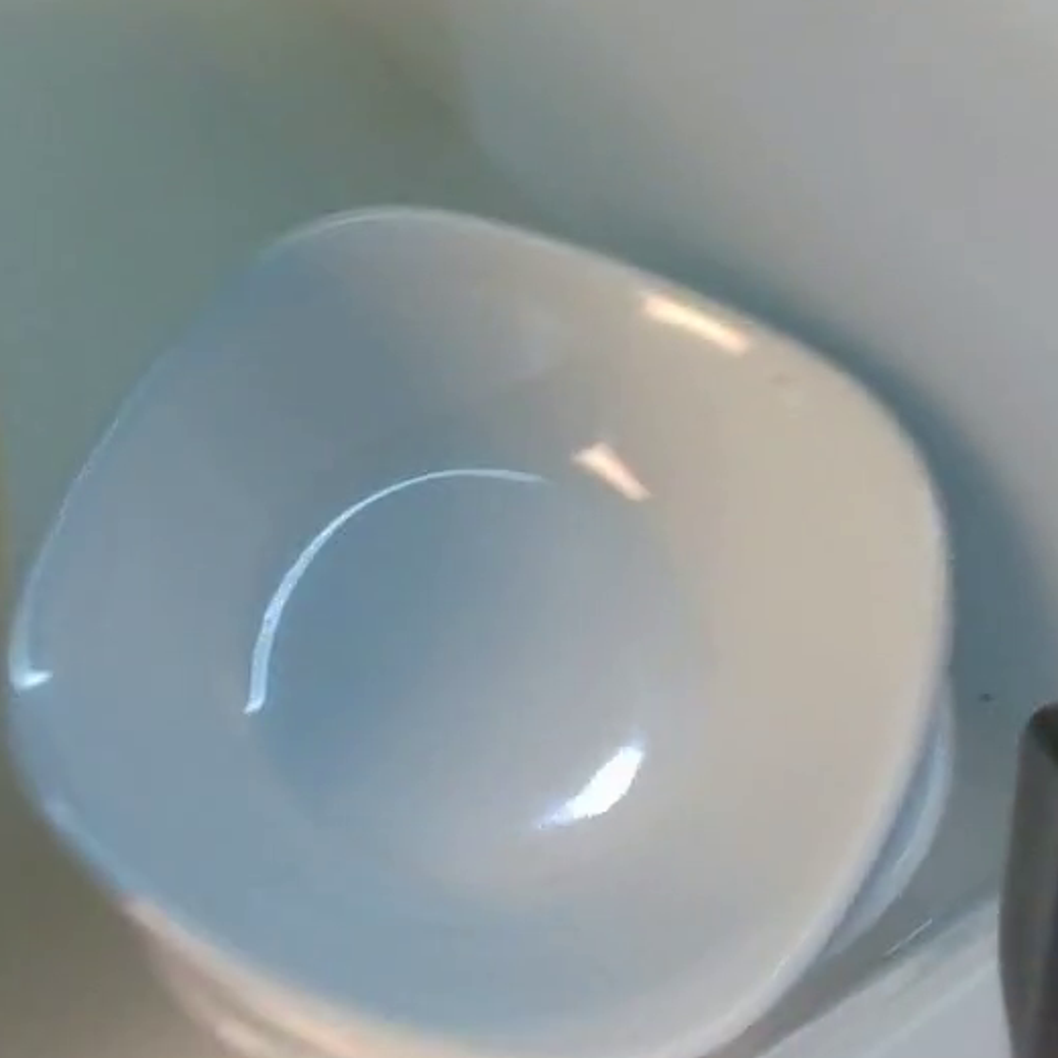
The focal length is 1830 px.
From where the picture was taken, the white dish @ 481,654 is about 29.6 cm away.
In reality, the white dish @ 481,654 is 13.4 cm wide.
